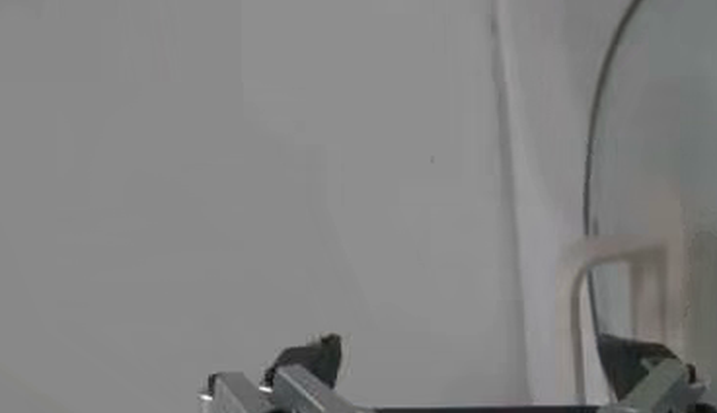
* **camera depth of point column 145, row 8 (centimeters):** 52.7
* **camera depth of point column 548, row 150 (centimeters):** 43.4
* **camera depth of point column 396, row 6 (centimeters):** 53.4
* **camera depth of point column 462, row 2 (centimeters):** 53.5
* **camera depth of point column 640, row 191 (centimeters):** 29.6
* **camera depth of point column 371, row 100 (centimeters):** 54.6
